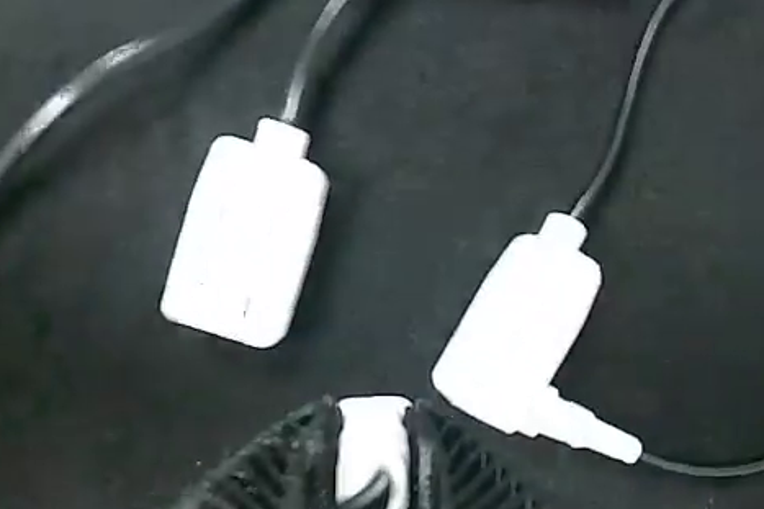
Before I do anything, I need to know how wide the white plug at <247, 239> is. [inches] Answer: about 1.3 inches
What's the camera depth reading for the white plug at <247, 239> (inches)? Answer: about 7.2 inches
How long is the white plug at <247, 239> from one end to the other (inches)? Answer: about 2.2 inches
